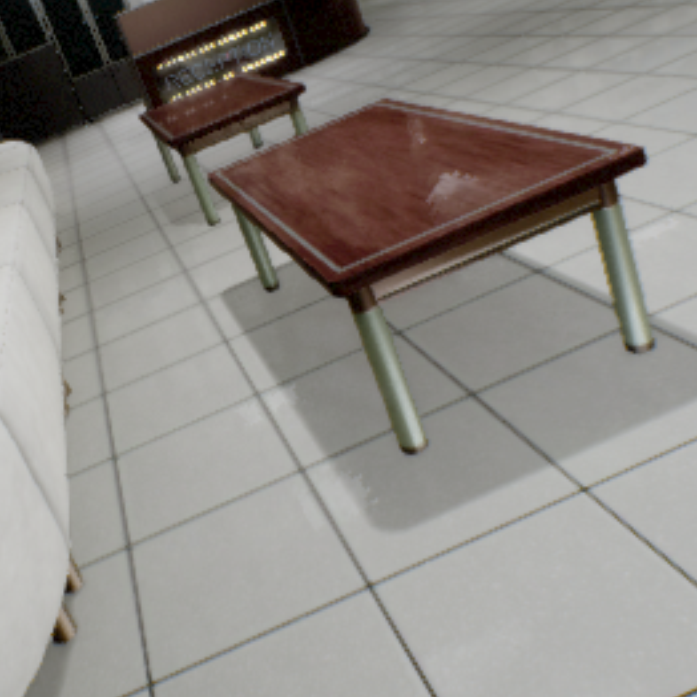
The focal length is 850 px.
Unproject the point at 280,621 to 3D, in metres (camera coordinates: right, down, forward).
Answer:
(-0.16, 0.57, 1.87)

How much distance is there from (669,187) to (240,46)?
5.91m

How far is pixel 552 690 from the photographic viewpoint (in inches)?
62.1

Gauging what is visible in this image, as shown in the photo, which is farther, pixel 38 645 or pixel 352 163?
pixel 352 163

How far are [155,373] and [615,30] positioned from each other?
3.95 m

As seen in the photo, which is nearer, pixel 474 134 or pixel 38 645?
pixel 38 645

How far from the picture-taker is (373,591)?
188cm

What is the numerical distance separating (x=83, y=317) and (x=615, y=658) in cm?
297

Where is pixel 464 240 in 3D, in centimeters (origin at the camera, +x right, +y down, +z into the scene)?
(25, -26, 203)

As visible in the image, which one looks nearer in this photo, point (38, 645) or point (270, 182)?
point (38, 645)

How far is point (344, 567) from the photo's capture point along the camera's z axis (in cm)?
196

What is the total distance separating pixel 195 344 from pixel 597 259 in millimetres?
1438

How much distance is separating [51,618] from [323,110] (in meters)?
5.21

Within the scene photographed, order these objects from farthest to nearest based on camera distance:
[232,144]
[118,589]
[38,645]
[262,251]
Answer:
[232,144], [262,251], [118,589], [38,645]

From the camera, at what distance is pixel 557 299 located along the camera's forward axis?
9.02 ft

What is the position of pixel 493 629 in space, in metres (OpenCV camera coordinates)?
(0.24, 0.51, 1.72)

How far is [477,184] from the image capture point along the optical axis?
87.9 inches

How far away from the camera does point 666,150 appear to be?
11.6 ft

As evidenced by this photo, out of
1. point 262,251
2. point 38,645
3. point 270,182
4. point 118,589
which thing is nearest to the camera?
point 38,645

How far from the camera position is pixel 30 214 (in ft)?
13.1

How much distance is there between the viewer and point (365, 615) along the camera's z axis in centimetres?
182

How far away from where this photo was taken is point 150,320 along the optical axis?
11.9ft

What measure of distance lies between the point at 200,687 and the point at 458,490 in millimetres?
726
